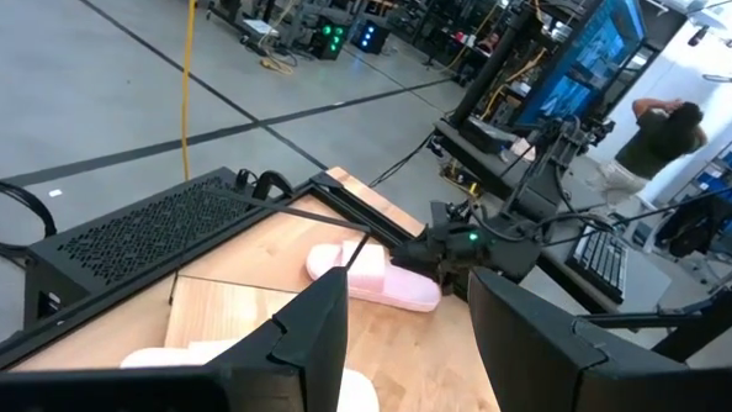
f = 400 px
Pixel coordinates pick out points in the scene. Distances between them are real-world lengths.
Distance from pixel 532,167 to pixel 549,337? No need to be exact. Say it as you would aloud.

sixty-five centimetres

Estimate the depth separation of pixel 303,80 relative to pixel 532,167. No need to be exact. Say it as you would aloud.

three hundred fifty-two centimetres

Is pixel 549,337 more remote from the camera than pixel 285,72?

nope

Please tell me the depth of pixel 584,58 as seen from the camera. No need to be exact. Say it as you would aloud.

one hundred twelve centimetres

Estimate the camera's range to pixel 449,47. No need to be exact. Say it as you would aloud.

five hundred fifty-eight centimetres

